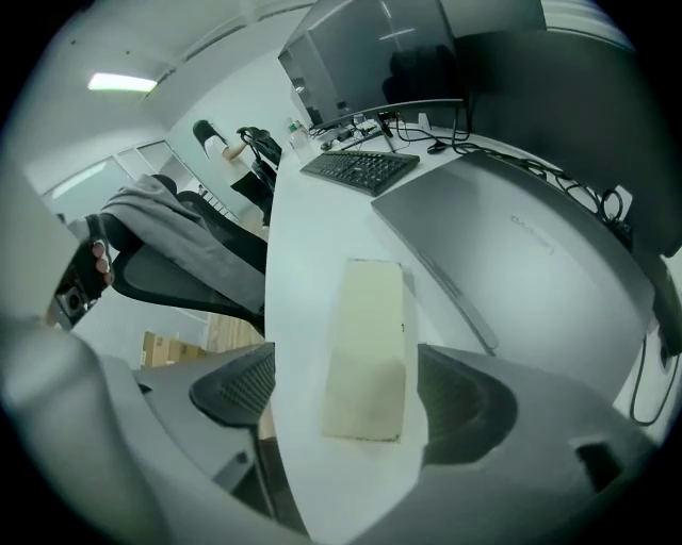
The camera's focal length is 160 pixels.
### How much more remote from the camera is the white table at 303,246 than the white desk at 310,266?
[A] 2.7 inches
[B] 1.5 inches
B

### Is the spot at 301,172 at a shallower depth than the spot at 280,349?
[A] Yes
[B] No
B

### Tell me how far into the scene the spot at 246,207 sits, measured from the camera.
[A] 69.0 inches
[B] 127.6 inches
B

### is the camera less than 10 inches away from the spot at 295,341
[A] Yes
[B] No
A

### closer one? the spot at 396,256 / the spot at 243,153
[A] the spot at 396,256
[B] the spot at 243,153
A

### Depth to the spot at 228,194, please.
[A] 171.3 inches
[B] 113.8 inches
B

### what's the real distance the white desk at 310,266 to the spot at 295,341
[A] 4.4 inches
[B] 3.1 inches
A

